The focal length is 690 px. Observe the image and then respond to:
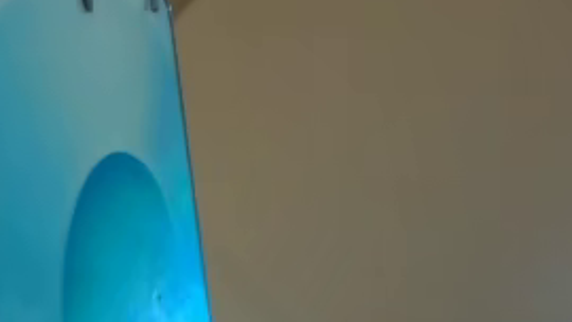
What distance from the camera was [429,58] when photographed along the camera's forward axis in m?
0.833

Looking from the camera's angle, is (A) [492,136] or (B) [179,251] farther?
(A) [492,136]

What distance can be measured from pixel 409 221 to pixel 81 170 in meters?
0.812

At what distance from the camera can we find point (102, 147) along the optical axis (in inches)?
3.52

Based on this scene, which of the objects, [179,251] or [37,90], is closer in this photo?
[37,90]

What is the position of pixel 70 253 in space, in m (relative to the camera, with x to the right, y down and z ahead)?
(-0.025, 0.011, 0.079)

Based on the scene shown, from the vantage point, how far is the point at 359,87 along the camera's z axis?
0.850m

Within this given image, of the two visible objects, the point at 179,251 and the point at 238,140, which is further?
the point at 238,140

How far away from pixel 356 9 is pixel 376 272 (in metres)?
0.329

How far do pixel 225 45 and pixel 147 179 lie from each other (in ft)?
2.535

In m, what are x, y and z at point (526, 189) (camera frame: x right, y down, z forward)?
(0.286, 0.036, 0.846)

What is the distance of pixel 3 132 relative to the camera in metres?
0.068

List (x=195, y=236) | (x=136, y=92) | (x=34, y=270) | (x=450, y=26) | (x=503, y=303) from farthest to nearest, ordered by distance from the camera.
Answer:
(x=503, y=303), (x=450, y=26), (x=195, y=236), (x=136, y=92), (x=34, y=270)

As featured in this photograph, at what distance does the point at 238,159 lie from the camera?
0.887 meters

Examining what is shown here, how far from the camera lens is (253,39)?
85.6cm

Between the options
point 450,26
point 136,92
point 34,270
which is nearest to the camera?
point 34,270

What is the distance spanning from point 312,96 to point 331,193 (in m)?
0.125

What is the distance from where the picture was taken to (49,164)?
0.076 meters

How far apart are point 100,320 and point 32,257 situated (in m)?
0.018

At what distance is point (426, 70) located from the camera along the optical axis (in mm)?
836

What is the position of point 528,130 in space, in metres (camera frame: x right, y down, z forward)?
(0.282, -0.034, 0.833)

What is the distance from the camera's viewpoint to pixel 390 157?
0.860 metres

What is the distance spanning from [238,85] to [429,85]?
23.1 centimetres
